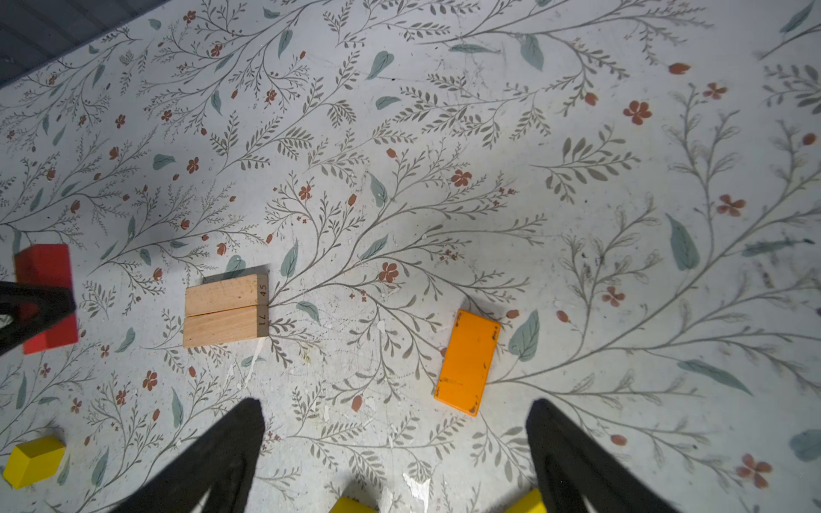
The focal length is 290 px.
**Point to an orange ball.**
I don't see any orange ball in this image.

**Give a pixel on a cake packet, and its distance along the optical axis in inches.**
I can't tell, because I don't see any cake packet.

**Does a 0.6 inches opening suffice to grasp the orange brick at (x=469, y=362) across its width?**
No.

